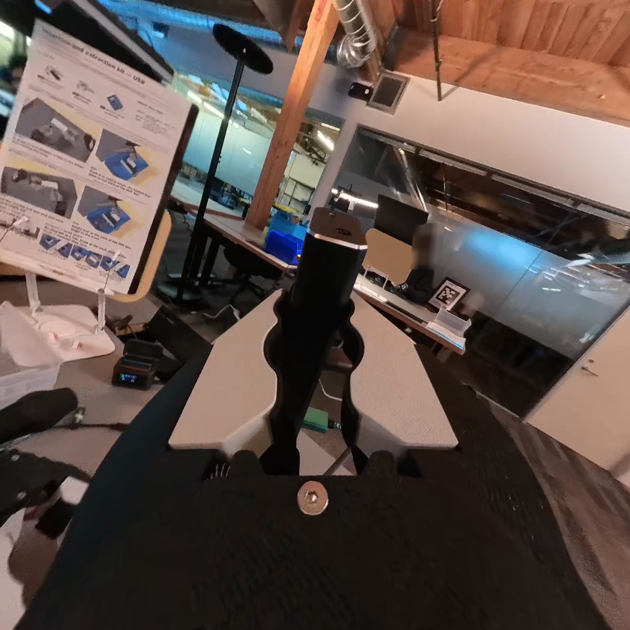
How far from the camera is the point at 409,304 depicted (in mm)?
2028

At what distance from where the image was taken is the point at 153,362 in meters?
0.605

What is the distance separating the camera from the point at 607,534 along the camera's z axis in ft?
6.579

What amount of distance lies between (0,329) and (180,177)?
206.54 inches

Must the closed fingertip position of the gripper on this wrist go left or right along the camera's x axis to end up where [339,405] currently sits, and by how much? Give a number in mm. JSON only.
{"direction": "right", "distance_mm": 189}

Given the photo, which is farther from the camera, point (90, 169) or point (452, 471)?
point (90, 169)

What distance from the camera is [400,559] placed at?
4.3 cm

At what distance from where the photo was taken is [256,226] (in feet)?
9.993

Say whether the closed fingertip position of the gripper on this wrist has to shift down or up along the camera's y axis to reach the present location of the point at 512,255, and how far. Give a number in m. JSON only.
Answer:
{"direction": "up", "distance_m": 0.692}

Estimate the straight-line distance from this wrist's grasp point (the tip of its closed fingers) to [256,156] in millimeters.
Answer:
5212

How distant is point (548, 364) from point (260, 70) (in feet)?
13.502

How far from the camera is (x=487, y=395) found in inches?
135.57

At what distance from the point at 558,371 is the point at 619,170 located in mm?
2137

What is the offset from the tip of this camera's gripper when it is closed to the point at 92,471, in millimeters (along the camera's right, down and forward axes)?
(-358, 265, 272)

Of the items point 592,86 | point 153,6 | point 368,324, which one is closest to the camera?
point 368,324

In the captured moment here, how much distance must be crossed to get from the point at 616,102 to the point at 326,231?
4.181 m

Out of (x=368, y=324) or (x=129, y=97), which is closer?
(x=368, y=324)

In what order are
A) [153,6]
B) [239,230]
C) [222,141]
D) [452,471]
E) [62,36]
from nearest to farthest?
[452,471] → [62,36] → [222,141] → [239,230] → [153,6]

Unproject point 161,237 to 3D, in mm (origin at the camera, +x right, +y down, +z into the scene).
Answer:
(-342, -174, 590)

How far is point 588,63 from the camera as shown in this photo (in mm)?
2516

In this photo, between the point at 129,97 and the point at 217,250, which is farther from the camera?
the point at 217,250

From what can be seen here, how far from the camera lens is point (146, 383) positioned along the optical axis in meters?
0.585

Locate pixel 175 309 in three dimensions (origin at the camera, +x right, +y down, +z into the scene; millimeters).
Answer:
(-1173, -43, 2216)

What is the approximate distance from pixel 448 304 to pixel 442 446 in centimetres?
260.5

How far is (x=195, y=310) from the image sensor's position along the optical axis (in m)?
2.322

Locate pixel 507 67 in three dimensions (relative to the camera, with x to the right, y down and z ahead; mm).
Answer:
(2029, -2606, 2786)

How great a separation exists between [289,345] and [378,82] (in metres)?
4.529
